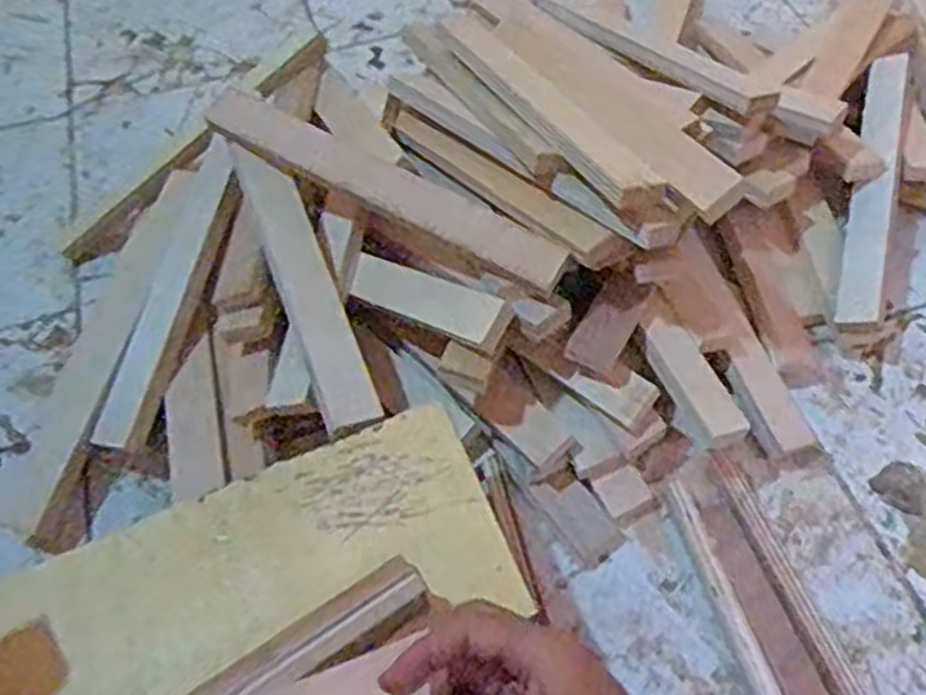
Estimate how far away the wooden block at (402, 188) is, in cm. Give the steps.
Endpoints: (208, 109), (557, 281)
True size ~ 33.8 cm
Size in pixels = sqrt((557 - 208)**2 + (281 - 109)**2) = 389 px
Focal length ~ 850 px
Distance from the camera = focal length * true size / size in pixels = 850 * 33.8 / 389 = 73.9 cm
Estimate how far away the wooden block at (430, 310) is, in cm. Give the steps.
Endpoints: (354, 270), (506, 330)
True size ~ 13.2 cm
Size in pixels = sqrt((506 - 354)**2 + (330 - 270)**2) = 163 px
Distance from the camera = focal length * true size / size in pixels = 850 * 13.2 / 163 = 68.8 cm
